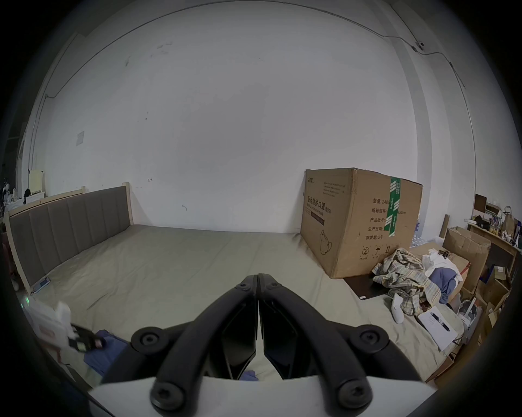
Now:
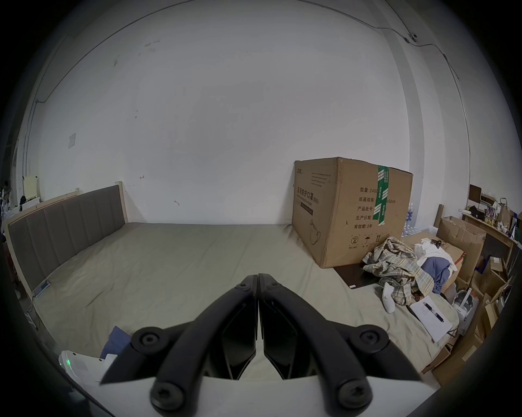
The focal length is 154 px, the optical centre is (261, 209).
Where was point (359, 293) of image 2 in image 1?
[368, 304]
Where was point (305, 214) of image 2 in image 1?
[315, 224]
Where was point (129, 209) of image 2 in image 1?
[136, 211]
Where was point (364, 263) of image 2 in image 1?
[374, 274]
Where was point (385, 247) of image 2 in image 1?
[394, 258]
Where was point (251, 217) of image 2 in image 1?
[260, 225]
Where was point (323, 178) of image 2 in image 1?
[336, 188]
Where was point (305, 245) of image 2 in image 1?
[314, 255]
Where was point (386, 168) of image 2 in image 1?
[398, 180]
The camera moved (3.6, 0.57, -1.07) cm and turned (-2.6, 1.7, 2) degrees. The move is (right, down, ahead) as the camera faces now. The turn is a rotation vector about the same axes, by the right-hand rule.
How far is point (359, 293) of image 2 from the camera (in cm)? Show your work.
In image 1: (368, 304)
Lens distortion: too large to triangulate
Estimated depth ≈ 46.6 cm
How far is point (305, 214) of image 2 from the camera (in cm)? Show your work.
In image 1: (315, 224)
Lens distortion: small
With the camera's turn undone = (315, 224) rotated by (2.6, -1.7, -2) degrees = (310, 215)
Disparity in x = 310 - 305 = 5 px, too small to triangulate
Estimated depth ≈ 91.5 cm
